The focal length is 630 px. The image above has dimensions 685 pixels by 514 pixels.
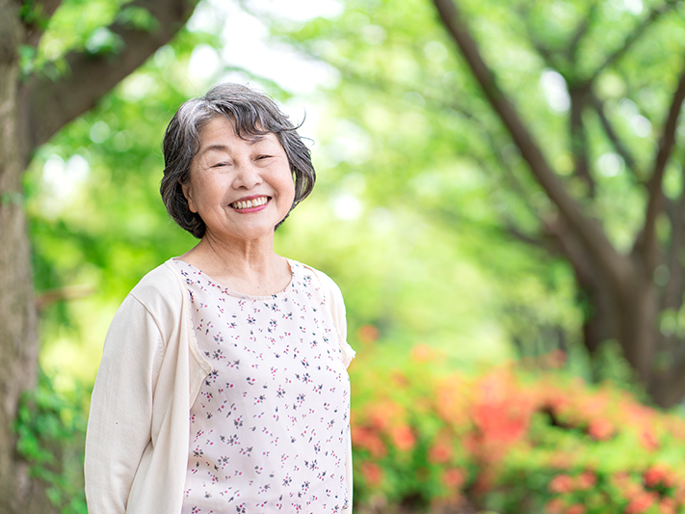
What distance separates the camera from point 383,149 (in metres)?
8.93

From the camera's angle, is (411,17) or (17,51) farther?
(411,17)

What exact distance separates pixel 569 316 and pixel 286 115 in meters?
10.7

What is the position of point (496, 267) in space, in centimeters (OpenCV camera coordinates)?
(239, 16, 986)

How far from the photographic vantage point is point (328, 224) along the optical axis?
12.1 meters

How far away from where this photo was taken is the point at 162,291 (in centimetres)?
138

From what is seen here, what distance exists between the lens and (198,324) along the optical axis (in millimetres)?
1428

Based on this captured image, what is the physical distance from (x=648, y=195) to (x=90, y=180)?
6.11 metres

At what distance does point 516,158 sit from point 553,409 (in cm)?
386

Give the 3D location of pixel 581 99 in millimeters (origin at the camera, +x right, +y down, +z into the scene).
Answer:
(3042, -2000, 8100)

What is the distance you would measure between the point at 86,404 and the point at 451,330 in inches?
572

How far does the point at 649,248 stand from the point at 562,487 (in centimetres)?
354

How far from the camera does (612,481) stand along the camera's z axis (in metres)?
4.11

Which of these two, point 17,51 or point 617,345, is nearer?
point 17,51

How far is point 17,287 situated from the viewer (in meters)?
2.70

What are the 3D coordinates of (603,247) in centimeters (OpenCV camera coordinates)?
(275, -10, 669)

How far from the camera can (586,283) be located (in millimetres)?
8242

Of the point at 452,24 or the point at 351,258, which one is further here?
the point at 351,258

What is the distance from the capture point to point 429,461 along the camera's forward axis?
5.19 meters

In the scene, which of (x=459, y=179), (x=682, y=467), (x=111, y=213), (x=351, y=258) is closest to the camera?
(x=682, y=467)

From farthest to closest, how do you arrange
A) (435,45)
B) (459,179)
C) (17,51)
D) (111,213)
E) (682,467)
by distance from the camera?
(459,179) > (435,45) > (111,213) > (682,467) > (17,51)

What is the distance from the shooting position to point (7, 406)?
270 cm

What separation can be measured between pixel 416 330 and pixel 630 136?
11000 millimetres
